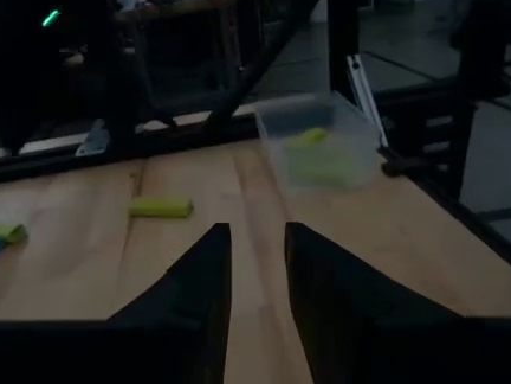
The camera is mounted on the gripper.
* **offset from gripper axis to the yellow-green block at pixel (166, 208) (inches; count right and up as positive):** (-3.1, -5.3)
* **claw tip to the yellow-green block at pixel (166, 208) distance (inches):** 13.8
